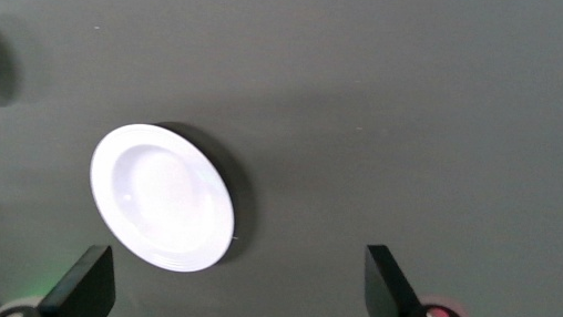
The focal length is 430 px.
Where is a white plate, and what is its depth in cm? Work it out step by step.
Location: (161, 196)
Edge pixels: (103, 139), (221, 256)
Span in the image = sqrt((221 - 103)^2 + (256 - 139)^2) = 166 px
Physical span: about 21.9 cm
Depth = focal length * physical span / span in the image = 430 * 21.9 / 166 = 56.7 cm
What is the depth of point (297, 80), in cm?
47.7
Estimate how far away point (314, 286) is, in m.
0.563
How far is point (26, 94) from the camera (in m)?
0.647
